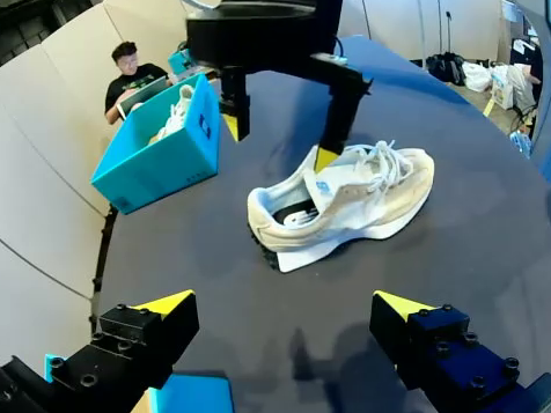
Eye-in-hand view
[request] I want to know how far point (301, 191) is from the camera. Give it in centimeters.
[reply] 34.1 centimeters
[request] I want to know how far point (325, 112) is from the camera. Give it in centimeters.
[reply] 54.8 centimeters
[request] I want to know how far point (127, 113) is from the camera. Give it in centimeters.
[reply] 136.0 centimeters
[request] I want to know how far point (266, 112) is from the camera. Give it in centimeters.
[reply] 62.9 centimeters
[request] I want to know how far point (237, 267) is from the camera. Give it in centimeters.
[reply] 37.7 centimeters
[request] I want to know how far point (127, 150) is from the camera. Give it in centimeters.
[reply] 64.9 centimeters
